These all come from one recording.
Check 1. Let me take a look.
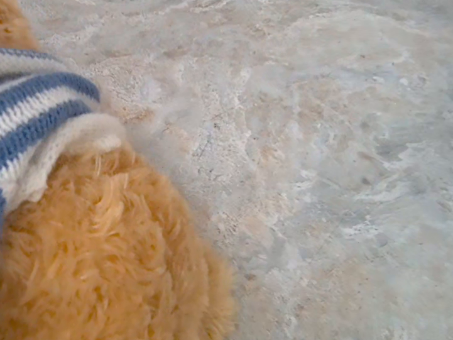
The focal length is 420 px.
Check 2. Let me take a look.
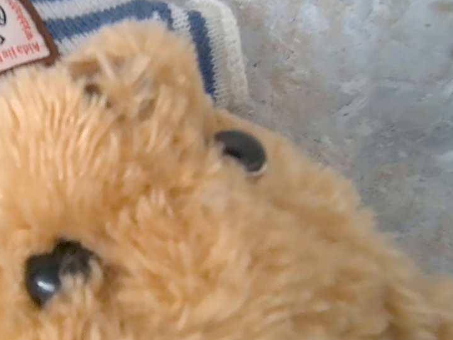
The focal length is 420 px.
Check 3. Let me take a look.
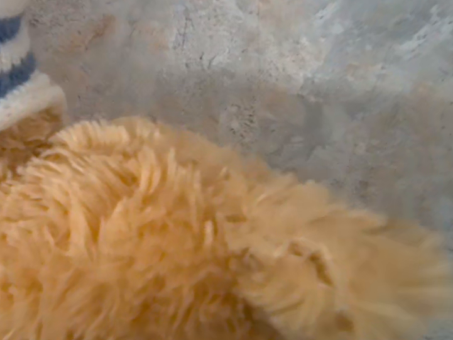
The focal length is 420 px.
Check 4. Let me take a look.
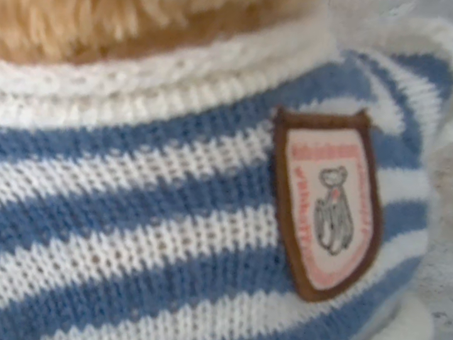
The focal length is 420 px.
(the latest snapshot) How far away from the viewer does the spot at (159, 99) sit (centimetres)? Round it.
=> 7 cm
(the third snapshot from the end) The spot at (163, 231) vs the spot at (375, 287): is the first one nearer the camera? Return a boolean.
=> true
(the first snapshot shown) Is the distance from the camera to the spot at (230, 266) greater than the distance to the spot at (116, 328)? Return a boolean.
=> true
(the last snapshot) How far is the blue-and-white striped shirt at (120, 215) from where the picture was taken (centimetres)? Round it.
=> 7 cm
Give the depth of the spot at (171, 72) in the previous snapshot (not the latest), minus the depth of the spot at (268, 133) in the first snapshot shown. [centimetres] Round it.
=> -8 cm
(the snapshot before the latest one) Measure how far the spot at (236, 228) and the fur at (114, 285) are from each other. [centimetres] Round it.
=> 3 cm
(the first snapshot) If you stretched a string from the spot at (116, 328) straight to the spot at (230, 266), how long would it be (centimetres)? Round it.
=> 12 cm
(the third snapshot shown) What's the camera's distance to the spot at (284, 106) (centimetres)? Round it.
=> 20 cm
